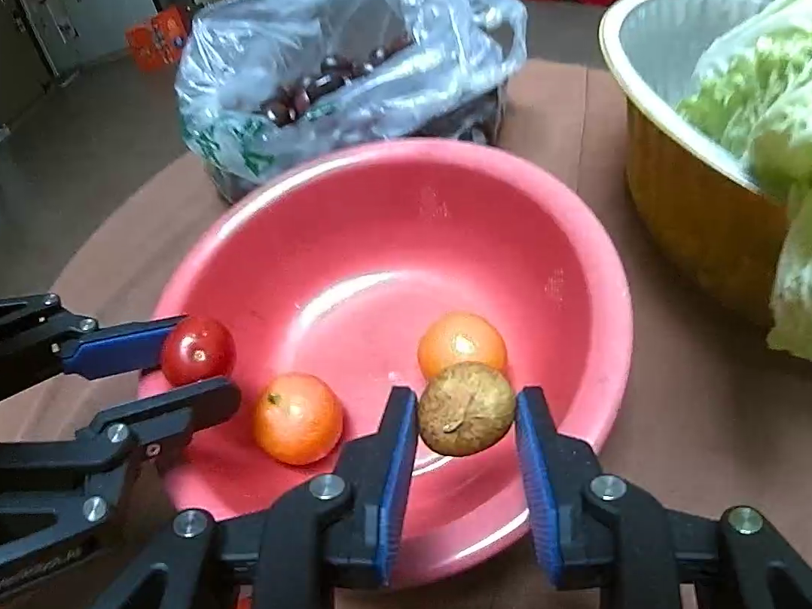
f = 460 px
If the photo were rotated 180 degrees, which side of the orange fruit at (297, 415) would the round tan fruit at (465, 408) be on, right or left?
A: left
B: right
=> A
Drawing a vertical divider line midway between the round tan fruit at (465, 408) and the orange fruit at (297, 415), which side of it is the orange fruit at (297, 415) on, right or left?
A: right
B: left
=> B
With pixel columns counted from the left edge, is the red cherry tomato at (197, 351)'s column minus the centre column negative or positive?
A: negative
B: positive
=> A
